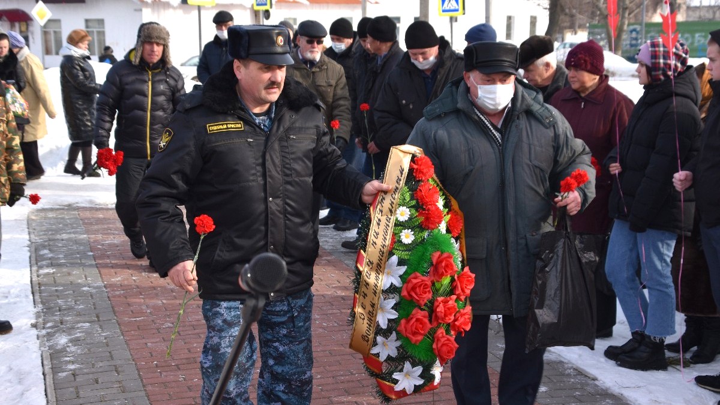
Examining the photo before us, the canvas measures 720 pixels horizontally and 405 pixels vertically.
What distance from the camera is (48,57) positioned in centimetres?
4462

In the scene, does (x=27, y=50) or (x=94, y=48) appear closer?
(x=27, y=50)

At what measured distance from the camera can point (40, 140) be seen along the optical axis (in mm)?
15680

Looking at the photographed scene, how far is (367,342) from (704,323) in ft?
9.62

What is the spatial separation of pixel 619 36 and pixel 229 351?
93.9 ft

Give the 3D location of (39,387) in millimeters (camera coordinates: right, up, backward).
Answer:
(-1927, -1114, -5320)

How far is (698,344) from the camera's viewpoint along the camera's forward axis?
19.8ft

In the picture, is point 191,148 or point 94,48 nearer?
point 191,148

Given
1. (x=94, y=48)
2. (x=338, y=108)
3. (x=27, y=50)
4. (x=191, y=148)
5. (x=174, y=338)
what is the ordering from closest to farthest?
(x=191, y=148), (x=174, y=338), (x=338, y=108), (x=27, y=50), (x=94, y=48)

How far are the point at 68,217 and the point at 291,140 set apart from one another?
25.7 feet

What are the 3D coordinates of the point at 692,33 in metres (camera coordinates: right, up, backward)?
(16.18, 8.23, -43.06)

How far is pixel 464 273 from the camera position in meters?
4.06

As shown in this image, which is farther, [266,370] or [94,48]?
[94,48]

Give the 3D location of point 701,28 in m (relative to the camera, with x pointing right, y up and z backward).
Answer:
(16.59, 8.46, -43.06)

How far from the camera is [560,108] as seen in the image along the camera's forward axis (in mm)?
6227

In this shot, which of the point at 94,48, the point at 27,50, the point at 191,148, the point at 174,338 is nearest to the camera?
the point at 191,148

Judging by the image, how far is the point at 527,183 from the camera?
14.0 ft

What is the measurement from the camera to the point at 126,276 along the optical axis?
813cm

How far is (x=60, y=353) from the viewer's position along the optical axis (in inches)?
235

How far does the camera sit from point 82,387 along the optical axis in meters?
5.34

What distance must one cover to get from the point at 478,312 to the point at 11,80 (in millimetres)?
7623

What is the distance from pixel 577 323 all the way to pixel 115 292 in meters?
4.60

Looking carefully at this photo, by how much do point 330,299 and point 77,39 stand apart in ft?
26.1
